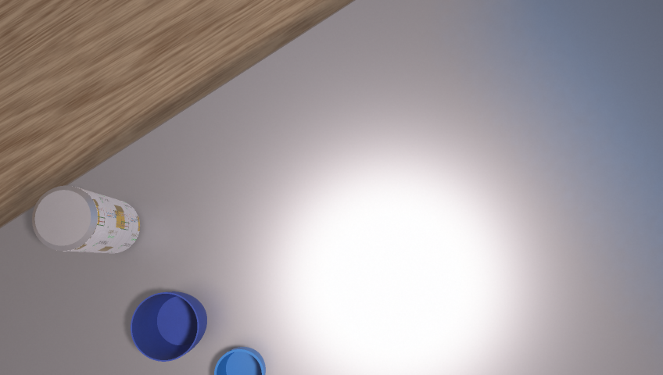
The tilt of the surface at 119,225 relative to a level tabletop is 90°.
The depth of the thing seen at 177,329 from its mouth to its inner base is 0.069 m.
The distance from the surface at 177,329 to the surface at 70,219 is 0.175 m.
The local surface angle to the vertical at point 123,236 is 0°.
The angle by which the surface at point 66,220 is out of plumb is 90°.
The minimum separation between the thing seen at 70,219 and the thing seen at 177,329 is 0.058 m.
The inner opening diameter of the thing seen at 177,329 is 0.058 m.
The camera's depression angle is 84°.
